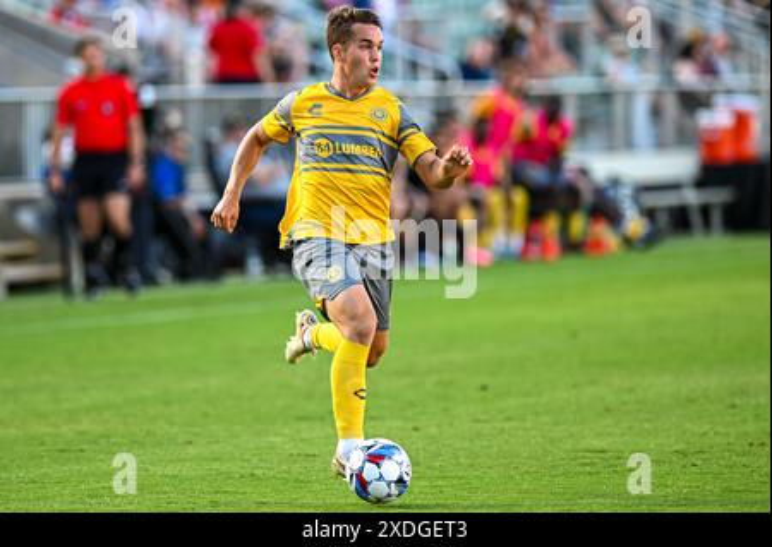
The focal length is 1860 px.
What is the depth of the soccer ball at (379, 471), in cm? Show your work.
Endpoints: (346, 471), (412, 471)
Physical size ≈ 29.7 cm
Size in the image = 412 − 346 = 66 px
Depth = focal length × physical size / size in the image = 1860 × 29.7 / 66 = 837.0 cm
